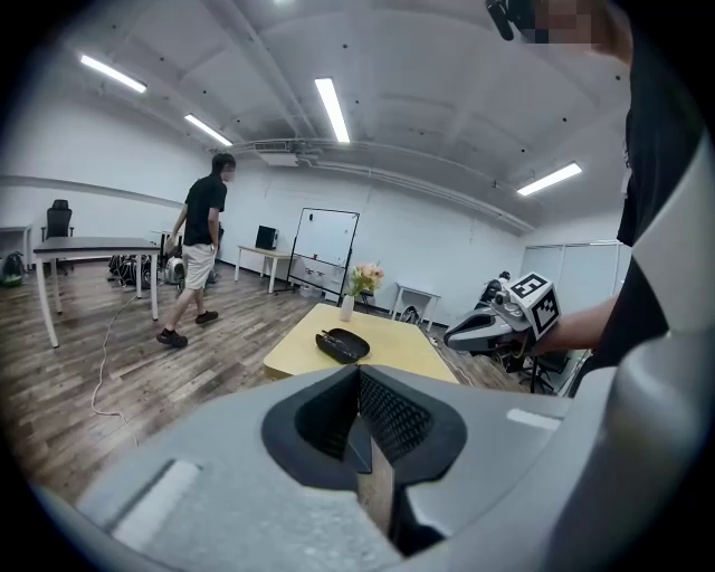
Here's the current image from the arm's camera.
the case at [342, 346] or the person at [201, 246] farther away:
The person
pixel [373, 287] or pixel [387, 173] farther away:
Pixel [387, 173]
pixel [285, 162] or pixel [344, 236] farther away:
Pixel [285, 162]
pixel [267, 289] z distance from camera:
324 cm
